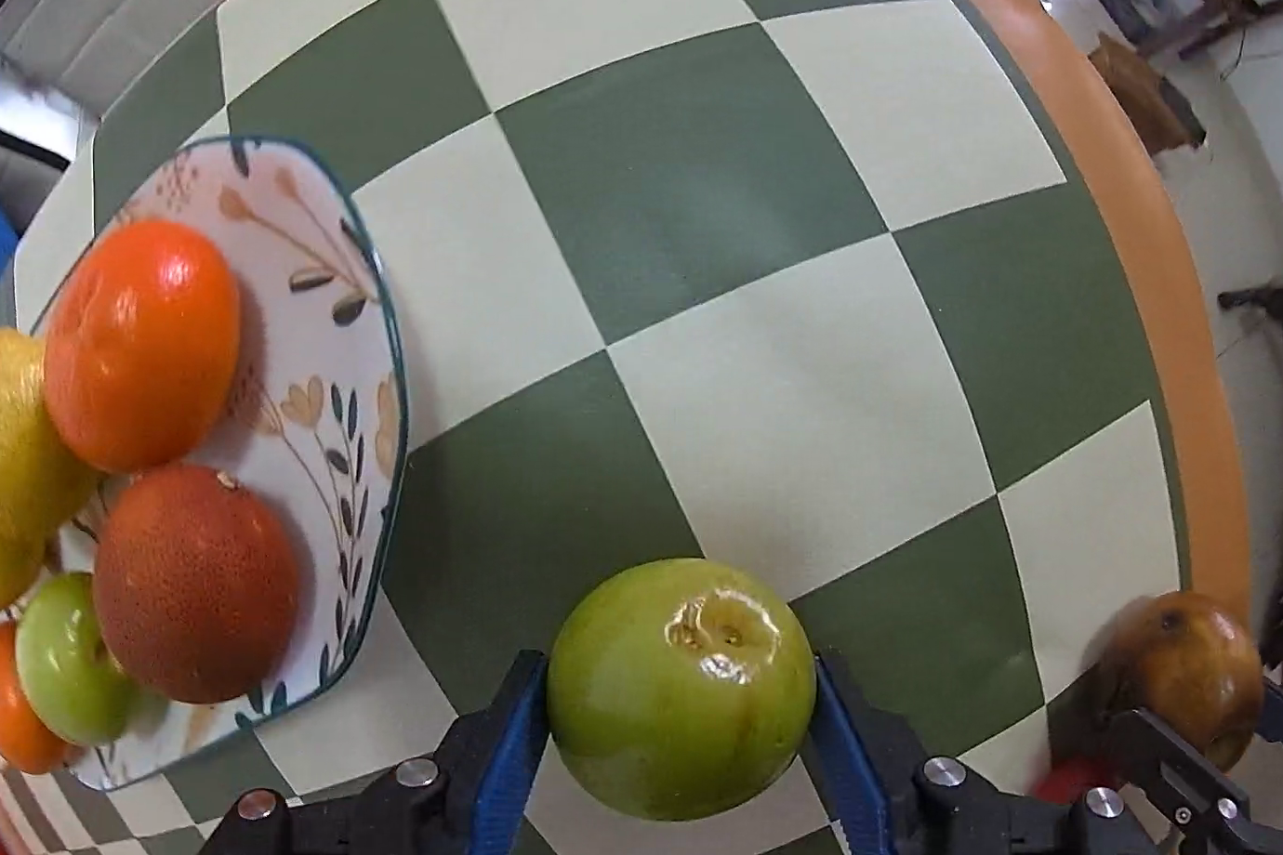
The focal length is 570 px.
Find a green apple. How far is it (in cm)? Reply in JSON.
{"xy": [683, 671], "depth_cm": 8.7}
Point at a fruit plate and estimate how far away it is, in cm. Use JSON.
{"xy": [311, 428], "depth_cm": 11.9}
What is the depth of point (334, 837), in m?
0.06
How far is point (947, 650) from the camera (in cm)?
14.3
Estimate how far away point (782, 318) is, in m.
0.13
